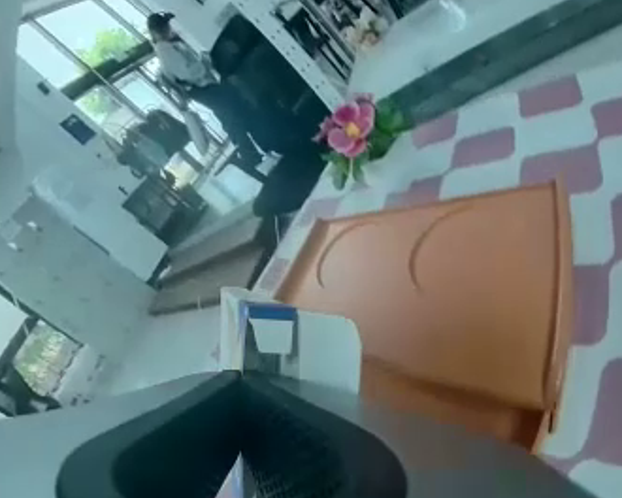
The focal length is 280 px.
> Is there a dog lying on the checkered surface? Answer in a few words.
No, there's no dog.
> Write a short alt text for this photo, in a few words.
Orange tray and pink flower on checkered surface
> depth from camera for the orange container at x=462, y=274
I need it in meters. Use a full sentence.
Along the camera's viewing axis, the orange container at x=462, y=274 is 0.19 m out.
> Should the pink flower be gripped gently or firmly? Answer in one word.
Gently
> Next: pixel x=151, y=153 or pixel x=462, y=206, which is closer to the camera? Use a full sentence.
Between pixel x=151, y=153 and pixel x=462, y=206, the one that comes first in depth is pixel x=462, y=206.
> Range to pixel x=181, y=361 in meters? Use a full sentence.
The estimated depth of pixel x=181, y=361 from the camera is 1.83 m.
